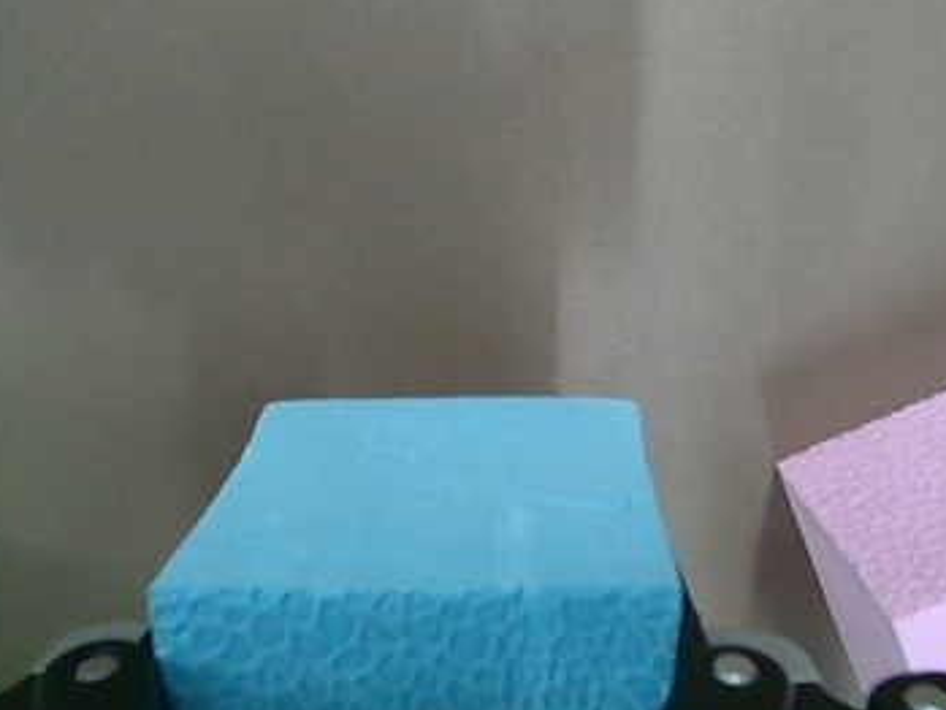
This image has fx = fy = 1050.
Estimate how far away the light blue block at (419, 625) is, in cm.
11.2
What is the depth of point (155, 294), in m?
0.209
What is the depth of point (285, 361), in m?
0.214
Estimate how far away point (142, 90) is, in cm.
20.1
